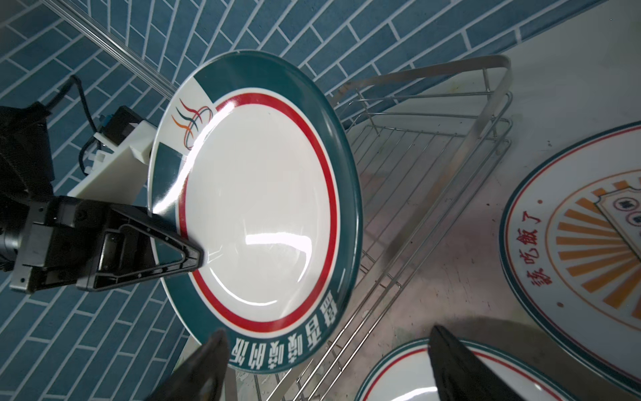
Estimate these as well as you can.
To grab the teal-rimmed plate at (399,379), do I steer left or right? right
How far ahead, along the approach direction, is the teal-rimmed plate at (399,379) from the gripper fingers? 2.3 inches
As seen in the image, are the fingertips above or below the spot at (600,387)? above
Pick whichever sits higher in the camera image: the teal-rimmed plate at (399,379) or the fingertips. the fingertips
